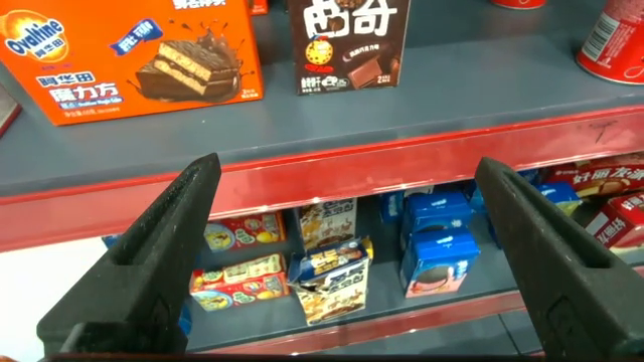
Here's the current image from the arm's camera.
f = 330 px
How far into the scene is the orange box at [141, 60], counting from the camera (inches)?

roughly 9.3 inches

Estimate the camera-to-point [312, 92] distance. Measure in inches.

roughly 11.0 inches

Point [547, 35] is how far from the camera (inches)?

roughly 13.8 inches

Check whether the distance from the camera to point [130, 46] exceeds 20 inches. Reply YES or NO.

NO

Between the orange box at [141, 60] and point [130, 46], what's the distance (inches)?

roughly 0.4 inches

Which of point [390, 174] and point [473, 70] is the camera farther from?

point [473, 70]

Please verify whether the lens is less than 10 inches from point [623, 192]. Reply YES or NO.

NO

